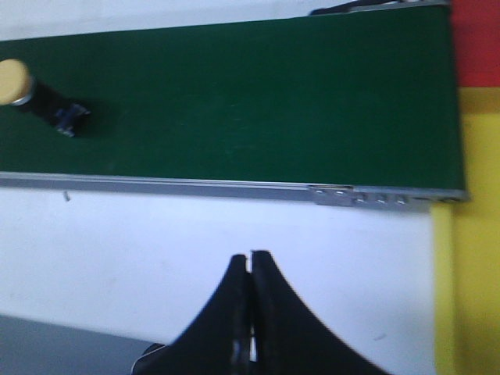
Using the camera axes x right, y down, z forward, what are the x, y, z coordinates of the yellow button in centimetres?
-18.6, -8.4, 31.0
